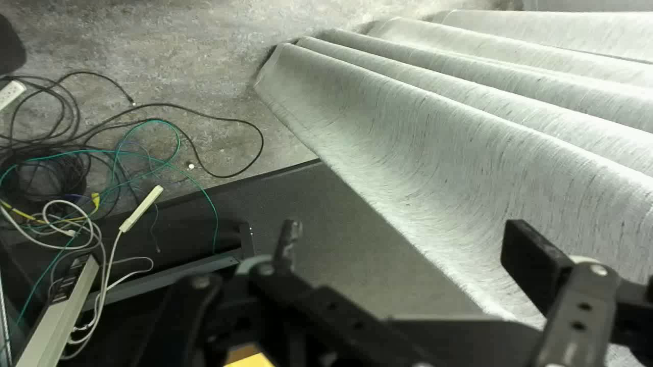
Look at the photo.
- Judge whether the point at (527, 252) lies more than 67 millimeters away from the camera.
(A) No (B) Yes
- (B)
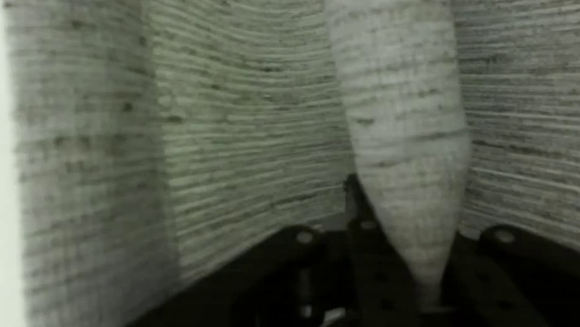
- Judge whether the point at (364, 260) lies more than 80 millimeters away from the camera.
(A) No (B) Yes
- (B)
